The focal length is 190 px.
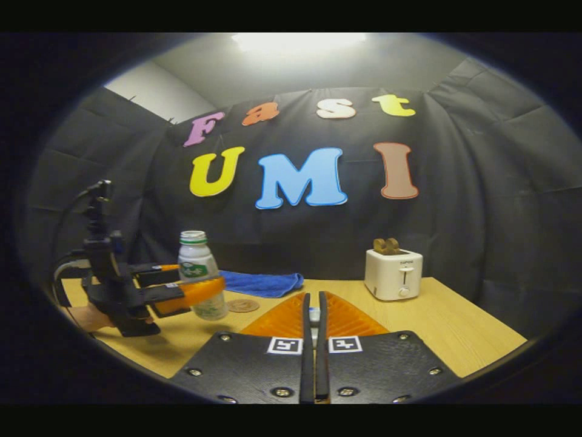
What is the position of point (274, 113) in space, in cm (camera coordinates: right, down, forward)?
(-8.9, -59.9, 76.5)

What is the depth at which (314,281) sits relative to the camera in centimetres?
64.3

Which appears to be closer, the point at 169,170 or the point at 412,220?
the point at 412,220

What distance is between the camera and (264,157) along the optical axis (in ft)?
2.451

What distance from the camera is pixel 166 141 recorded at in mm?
812

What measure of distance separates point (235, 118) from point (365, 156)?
0.714 m

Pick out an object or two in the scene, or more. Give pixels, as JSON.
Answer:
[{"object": "water bottle", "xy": [197, 266]}, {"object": "wooden table", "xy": [458, 334]}]

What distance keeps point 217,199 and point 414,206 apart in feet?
2.733

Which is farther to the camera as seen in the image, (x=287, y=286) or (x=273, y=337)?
(x=287, y=286)

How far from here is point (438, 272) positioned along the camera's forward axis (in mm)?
531

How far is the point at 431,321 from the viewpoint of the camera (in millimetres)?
234

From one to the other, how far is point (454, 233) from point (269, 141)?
0.935 m

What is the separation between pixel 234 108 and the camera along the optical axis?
83.4 cm

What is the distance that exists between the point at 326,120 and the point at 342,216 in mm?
500

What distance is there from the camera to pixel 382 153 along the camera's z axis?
629 millimetres

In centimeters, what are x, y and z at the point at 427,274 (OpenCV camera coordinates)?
(54.7, 24.1, 54.6)

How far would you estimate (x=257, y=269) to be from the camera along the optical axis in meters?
0.714

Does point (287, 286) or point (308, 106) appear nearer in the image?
point (287, 286)
